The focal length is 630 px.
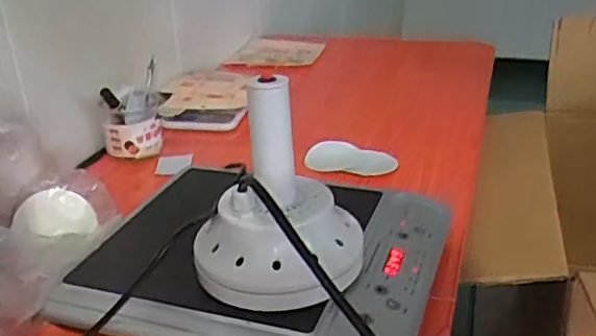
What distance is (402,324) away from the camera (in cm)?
54.4

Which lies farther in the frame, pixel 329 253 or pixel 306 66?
pixel 306 66

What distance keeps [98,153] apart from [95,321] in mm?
427

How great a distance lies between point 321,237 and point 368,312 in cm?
7.6

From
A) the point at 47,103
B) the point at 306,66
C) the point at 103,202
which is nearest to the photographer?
the point at 103,202

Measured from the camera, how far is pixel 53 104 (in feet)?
3.092

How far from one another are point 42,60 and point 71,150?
144mm

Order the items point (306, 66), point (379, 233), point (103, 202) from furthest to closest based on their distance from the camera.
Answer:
point (306, 66), point (103, 202), point (379, 233)

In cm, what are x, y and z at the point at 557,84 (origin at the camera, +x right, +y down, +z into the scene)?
(44.4, -14.3, 108.0)

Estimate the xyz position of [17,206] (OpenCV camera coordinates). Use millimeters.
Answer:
(-310, 42, 698)

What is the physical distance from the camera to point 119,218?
0.701 m

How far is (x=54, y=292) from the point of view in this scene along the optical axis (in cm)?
57.5

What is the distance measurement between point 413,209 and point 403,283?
5.19 inches

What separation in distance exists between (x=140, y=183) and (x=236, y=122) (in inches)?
7.58

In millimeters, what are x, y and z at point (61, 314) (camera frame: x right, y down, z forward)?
(-215, 133, 574)

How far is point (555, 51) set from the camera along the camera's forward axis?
109.5cm

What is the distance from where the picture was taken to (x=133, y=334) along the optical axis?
0.549 m

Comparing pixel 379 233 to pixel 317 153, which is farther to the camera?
pixel 317 153

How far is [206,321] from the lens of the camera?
539 millimetres

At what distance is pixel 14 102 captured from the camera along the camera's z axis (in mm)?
776

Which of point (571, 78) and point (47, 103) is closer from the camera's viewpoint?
point (47, 103)

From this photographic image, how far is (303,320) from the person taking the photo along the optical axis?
52.7cm

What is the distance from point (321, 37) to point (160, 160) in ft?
2.284
